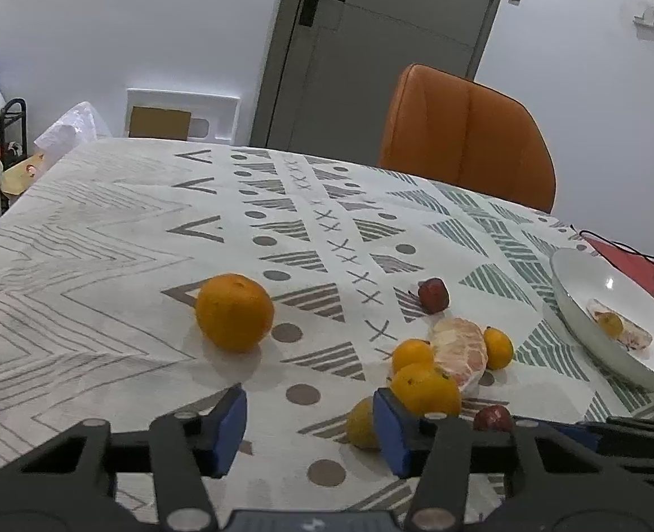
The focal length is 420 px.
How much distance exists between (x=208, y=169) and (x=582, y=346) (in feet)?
1.31

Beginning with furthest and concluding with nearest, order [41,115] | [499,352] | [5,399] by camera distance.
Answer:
[41,115]
[499,352]
[5,399]

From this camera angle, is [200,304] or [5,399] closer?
[5,399]

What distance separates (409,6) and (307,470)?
1.77 metres

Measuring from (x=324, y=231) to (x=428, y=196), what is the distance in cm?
20.7

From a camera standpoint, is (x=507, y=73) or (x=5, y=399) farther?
(x=507, y=73)

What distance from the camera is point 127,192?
339 millimetres

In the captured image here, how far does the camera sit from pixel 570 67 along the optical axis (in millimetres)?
1127

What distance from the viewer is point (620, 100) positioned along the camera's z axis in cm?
94.3

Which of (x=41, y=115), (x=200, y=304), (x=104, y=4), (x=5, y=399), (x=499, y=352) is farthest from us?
(x=41, y=115)

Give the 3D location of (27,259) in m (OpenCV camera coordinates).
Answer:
(-0.201, -0.009, 0.231)

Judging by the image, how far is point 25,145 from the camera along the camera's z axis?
4.570 ft

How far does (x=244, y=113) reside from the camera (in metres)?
1.60

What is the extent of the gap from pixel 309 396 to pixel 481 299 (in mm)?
190

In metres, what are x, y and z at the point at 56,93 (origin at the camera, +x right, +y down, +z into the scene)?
(-1.093, -0.730, 1.350)

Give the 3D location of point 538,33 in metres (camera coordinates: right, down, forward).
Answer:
(0.801, -0.893, 1.265)

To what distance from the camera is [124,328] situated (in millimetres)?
208

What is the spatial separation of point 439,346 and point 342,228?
14.7cm

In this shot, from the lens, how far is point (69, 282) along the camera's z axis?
22.4cm

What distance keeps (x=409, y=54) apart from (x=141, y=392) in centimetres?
175.3

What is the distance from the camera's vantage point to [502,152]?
2.834 feet

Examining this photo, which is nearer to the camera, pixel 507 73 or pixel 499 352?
pixel 499 352

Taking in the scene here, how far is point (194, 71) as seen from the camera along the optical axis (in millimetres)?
1469
